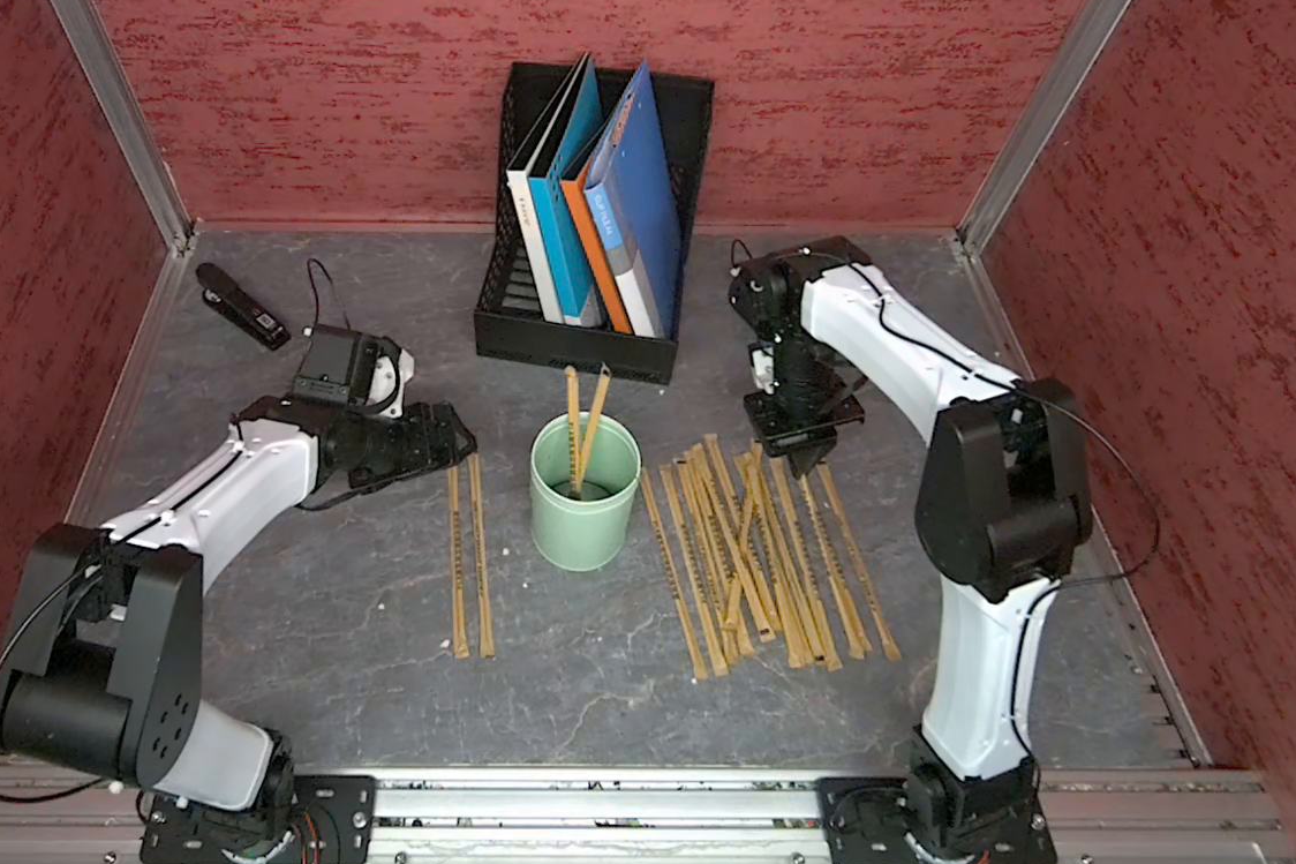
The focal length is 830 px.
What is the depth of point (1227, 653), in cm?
82.1
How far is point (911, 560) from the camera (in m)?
0.920
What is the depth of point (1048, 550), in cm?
55.4
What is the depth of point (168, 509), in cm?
51.2
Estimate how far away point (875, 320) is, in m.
0.632
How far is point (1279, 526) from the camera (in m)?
0.760
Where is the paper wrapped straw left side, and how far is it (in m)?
(487, 648), 0.854 m
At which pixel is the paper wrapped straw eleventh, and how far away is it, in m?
(765, 629), 0.849 m
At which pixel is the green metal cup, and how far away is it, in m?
(589, 532), 0.867 m
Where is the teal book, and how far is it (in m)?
(558, 239), 0.911 m
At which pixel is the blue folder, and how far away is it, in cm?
(630, 164), 90.7 cm
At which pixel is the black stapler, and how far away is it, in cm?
(219, 288), 111.0 cm
